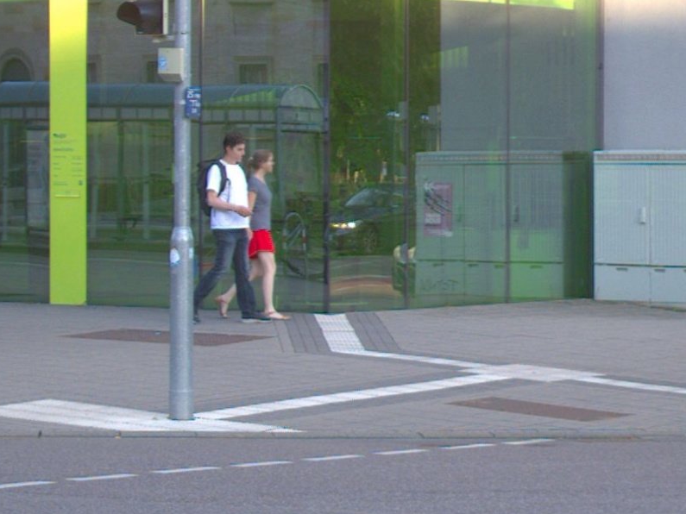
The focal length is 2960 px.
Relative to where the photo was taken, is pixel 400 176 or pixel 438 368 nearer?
pixel 438 368

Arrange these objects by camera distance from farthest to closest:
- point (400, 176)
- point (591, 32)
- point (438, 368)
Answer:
point (591, 32), point (400, 176), point (438, 368)

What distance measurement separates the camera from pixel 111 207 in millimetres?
30151

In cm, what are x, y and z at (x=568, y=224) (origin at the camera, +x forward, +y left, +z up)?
(3195, -244, 35)

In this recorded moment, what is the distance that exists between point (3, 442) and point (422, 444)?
2676 millimetres

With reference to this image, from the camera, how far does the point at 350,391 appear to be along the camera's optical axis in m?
21.6

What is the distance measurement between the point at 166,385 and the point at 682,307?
10.0 metres

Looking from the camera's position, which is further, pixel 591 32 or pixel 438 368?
pixel 591 32

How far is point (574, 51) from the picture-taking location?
32.4 m

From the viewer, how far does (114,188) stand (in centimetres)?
3012

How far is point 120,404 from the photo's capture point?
2081 cm

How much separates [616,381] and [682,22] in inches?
376

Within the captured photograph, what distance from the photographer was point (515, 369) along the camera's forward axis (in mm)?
23556

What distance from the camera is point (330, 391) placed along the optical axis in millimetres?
21682

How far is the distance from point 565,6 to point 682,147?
2.49 m

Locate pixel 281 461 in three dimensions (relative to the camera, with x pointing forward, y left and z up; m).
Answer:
(17.47, 0.36, -1.20)

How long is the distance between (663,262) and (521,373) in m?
8.31

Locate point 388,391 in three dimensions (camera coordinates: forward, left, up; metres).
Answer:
(21.78, -0.34, -0.98)

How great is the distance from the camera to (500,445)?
1912cm

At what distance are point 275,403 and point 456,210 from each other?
12.0 meters

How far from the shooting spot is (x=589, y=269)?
1255 inches

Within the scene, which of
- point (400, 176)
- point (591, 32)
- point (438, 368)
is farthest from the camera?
point (591, 32)
